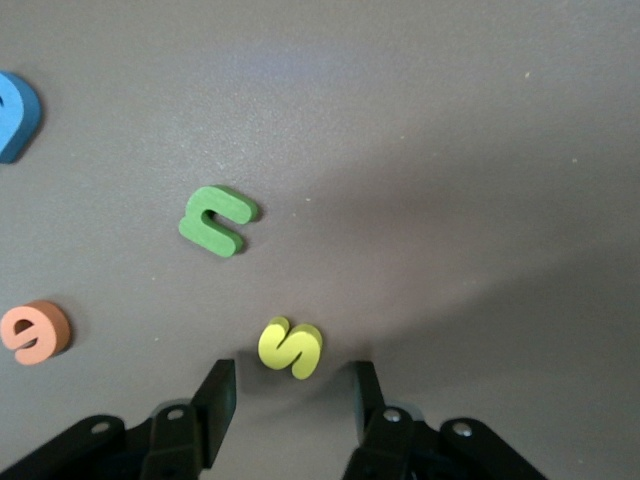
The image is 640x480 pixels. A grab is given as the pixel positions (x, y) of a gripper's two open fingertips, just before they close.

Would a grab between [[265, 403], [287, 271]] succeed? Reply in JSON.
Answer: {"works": true}

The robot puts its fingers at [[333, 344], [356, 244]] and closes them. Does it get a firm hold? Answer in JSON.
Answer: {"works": false, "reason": "finger_hits_object"}

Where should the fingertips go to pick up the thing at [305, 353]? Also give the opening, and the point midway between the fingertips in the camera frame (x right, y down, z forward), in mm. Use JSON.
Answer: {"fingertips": [[280, 390], [302, 297]], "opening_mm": 42, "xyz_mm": [-13, 42, 158]}

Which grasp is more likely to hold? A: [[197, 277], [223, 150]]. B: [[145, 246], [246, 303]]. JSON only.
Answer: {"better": "A", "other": "misses"}

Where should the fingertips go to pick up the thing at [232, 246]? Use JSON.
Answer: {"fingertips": [[168, 190], [274, 246]]}

